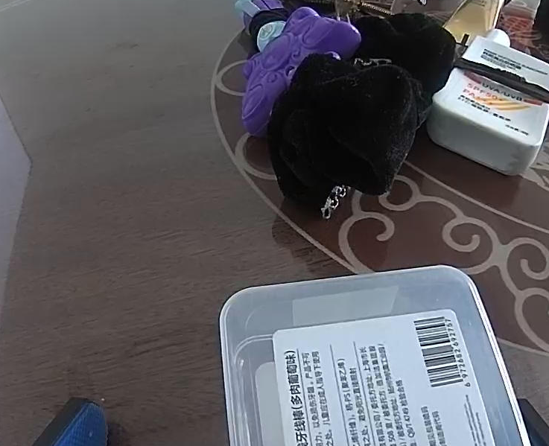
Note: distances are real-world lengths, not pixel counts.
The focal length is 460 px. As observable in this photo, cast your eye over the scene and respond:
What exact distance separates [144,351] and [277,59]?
115mm

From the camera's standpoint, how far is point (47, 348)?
0.410 feet

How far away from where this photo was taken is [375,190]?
0.460 ft

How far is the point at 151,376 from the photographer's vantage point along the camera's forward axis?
0.12 m

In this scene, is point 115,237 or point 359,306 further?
point 115,237

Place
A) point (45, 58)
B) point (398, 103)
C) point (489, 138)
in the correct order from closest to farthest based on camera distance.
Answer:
1. point (398, 103)
2. point (489, 138)
3. point (45, 58)

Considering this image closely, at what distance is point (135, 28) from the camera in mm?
269

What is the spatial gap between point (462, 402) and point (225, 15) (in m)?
0.26

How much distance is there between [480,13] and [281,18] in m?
0.14

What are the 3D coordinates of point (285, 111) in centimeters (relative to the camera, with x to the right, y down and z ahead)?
(0.3, -3.5, 14.0)

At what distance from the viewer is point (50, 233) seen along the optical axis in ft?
0.51

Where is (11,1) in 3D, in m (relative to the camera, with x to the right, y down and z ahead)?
(-0.260, -0.226, 0.364)

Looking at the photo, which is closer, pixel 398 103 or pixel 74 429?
pixel 74 429

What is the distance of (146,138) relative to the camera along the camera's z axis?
0.619ft

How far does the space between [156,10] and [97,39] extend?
0.158 feet

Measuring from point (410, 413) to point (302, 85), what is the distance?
0.10 m

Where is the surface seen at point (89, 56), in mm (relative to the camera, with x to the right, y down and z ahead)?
(-111, -102, 248)

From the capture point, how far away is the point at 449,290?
9.5 cm

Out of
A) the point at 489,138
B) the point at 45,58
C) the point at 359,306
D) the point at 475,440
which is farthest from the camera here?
the point at 45,58

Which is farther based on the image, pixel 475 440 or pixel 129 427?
pixel 129 427

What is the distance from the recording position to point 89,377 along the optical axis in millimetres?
119

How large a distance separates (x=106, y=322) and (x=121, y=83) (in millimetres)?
139

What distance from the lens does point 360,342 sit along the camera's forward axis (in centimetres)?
8.8
